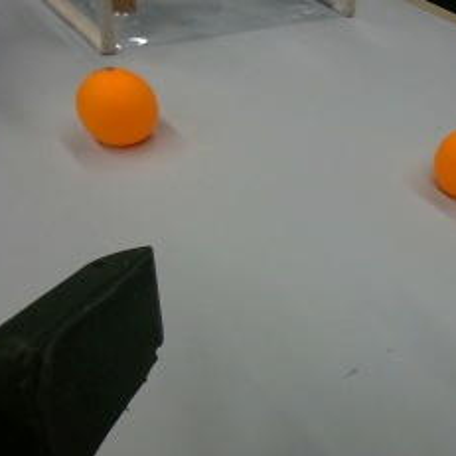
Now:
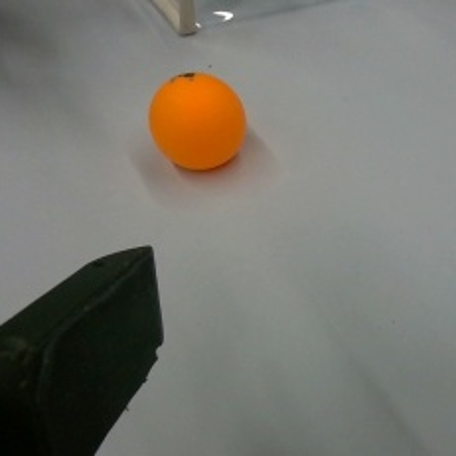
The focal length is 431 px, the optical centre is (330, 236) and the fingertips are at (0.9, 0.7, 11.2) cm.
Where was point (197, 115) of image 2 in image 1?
[117, 97]
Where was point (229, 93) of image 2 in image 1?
[145, 85]
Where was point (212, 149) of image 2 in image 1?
[131, 127]
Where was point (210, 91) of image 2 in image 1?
[128, 81]
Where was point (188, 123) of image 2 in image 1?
[110, 103]
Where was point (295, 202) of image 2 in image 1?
[200, 167]
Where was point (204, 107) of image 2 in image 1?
[123, 93]
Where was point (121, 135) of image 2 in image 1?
[49, 123]
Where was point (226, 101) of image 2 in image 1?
[142, 90]
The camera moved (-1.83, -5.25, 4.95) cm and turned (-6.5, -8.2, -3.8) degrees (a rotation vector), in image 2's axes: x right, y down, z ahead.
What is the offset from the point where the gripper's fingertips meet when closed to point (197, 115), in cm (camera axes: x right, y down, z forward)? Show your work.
In image 1: (117, 97)
Lens distortion: small
Without the rotation = (117, 97) rotated by (6.5, 8.2, 3.8) degrees = (193, 39)
Parallax in y = 39 - 115 = -76 px
Pixels from centre = 39 - 236 = -197 px
Depth = (focal length * move down - pixels from centre * move ahead) / parallax = (431 * (-5.25) - (-197) * 4.95) / (-76) = (-2262.75 - (-975.15)) / (-76) = -1287.6 / (-76) = 16.9 cm
Right of the camera = (x - centre x) * depth / focal length = (197 - 330) * 16.9 / 431 = -5.2 cm
Down from the camera = (y - centre y) * depth / focal length = (115 - 236) * 16.9 / 431 = -4.7 cm
From the fingertips = (right, down, depth) - fingertips = (-5.2, -4.7, 16.9) - (0.9, 0.7, 11.2) = (-6.1, -5.4, 5.7) cm
Between the fingers? no
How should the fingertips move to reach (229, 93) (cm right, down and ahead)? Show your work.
In image 1: (145, 85)
Lens distortion: small
Without the rotation = (145, 85) rotated by (6.5, 8.2, 3.8) degrees = (219, 26)
Parallax in y = 26 - 93 = -67 px
Pixels from centre = 26 - 236 = -210 px
Depth = (focal length * move down - pixels from centre * move ahead) / parallax = (431 * (-5.25) - (-210) * 4.95) / (-67) = (-2262.75 - (-1039.5)) / (-67) = -1223.25 / (-67) = 18.3 cm
Right of the camera = (x - centre x) * depth / focal length = (229 - 330) * 18.3 / 431 = -4.3 cm
Down from the camera = (y - centre y) * depth / focal length = (93 - 236) * 18.3 / 431 = -6.1 cm
From the fingertips = (right, down, depth) - fingertips = (-4.3, -6.1, 18.3) - (0.9, 0.7, 11.2) = (-5.2, -6.8, 7.1) cm
Between the fingers? no
